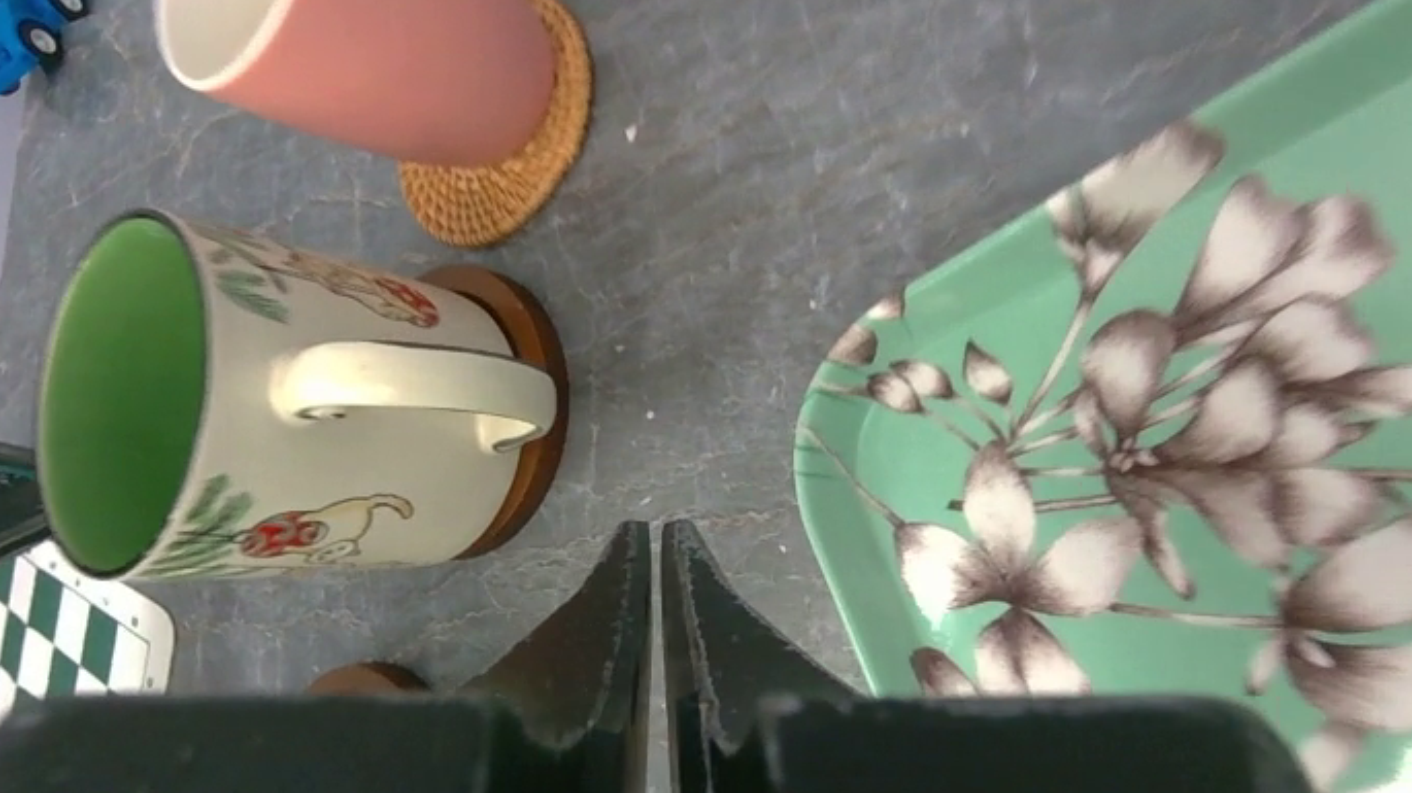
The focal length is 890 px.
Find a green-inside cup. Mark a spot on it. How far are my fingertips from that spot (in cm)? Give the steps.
Where the fingertips would meet: pixel (658, 538), depth ≈ 14.9 cm
Green-inside cup: pixel (126, 365), depth ≈ 27.3 cm
Forward = object depth − fingertip depth = 27.3 − 14.9 = 12.4 cm
Right of the fingertips ≈ -16.5 cm
Down from the fingertips ≈ -3.9 cm
Total distance = √(forward² + right² + down²) = √(12.4² + (-16.5)² + (-3.9)²) = 21.0 cm
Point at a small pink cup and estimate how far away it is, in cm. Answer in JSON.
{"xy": [370, 40], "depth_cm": 24.5}
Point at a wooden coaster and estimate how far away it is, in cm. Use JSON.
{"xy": [491, 289], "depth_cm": 31.6}
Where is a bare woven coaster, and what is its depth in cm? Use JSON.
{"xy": [473, 204], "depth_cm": 33.3}
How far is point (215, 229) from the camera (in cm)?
23.7
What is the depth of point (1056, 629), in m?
0.208
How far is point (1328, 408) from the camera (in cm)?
18.2
